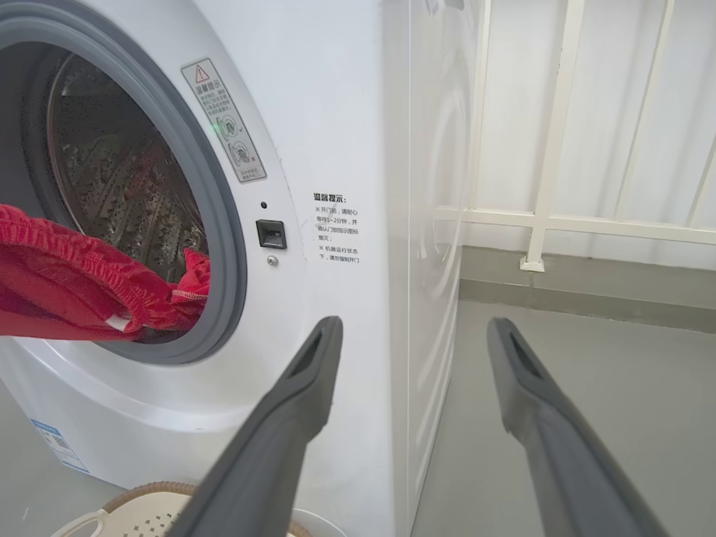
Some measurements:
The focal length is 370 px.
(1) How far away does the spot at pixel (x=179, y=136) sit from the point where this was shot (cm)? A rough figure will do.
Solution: I'd estimate 29 centimetres.
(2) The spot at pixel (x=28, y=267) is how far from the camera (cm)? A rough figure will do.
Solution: Close to 32 centimetres.
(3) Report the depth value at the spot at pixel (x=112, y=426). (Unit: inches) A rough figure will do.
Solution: Somewhere near 20 inches.
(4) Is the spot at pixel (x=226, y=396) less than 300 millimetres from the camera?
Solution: no
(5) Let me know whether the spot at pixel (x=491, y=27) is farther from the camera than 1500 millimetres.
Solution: no
